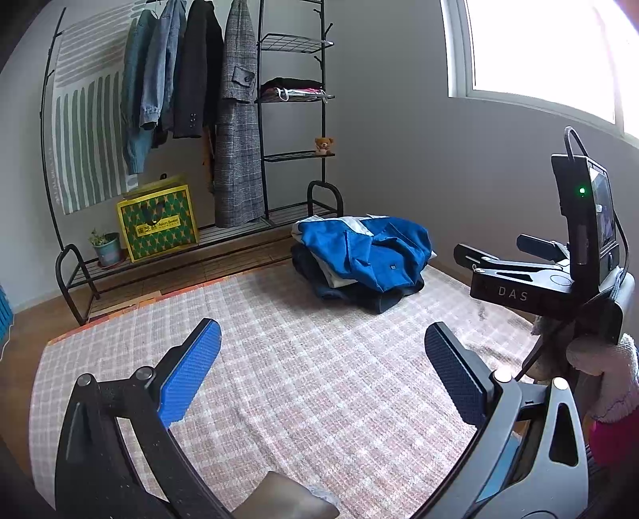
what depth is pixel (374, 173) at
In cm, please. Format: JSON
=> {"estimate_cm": 147.7}
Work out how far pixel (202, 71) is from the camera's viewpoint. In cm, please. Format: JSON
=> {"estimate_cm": 61.2}
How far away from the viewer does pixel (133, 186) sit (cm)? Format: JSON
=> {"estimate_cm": 79.1}
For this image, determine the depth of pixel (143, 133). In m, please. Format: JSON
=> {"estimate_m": 0.607}
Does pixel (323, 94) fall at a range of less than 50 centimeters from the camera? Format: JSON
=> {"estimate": false}
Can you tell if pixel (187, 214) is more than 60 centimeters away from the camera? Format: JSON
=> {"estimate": true}
